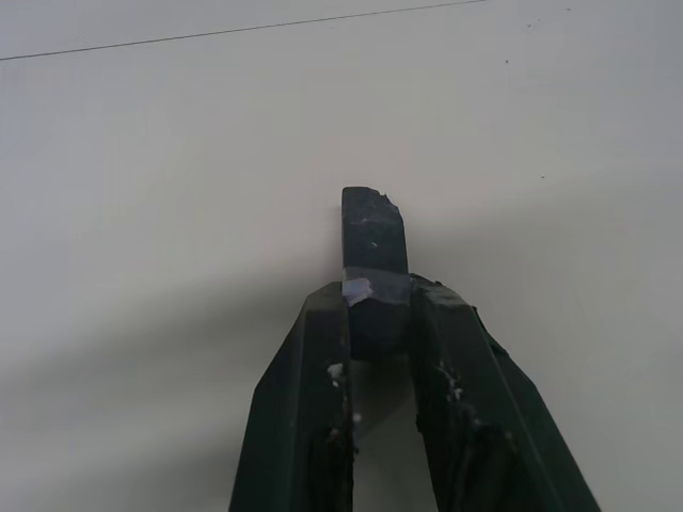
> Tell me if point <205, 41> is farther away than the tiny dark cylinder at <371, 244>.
Yes.
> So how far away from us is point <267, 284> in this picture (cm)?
Close to 11.5 centimeters.
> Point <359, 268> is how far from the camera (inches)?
Around 3.6 inches.
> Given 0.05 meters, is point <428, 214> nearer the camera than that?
No.
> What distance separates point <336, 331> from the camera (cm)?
Maybe 7.2 centimeters.
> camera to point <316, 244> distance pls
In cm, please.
I'd say 12.1 centimeters.
